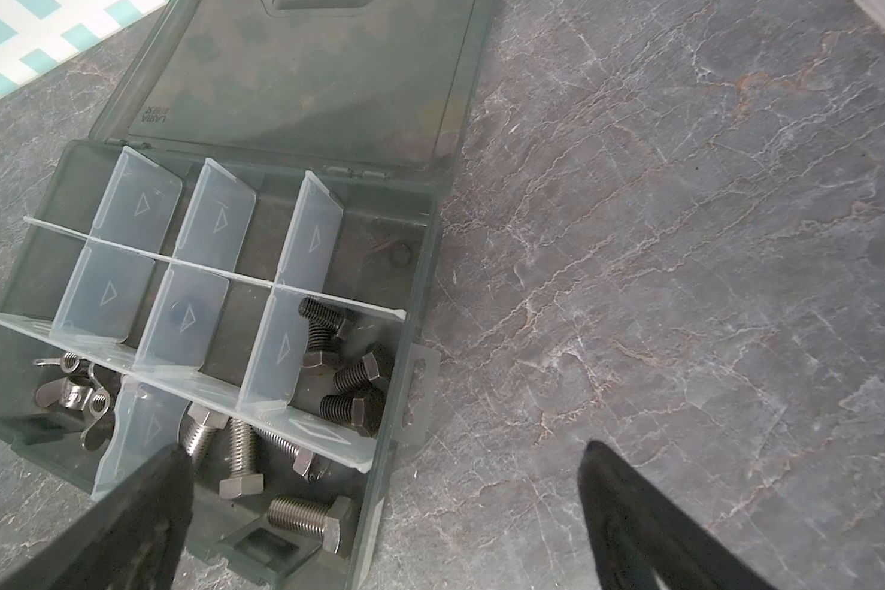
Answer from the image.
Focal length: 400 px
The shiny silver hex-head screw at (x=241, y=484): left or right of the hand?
left

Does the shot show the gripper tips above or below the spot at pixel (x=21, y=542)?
above

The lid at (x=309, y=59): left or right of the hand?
left

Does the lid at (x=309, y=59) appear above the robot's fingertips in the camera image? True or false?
true

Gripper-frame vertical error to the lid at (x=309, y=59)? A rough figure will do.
up: 0.06 meters

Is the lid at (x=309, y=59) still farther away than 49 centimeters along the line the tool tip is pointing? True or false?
false

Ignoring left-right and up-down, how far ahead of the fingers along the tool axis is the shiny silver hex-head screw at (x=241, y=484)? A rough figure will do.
about 0.08 meters

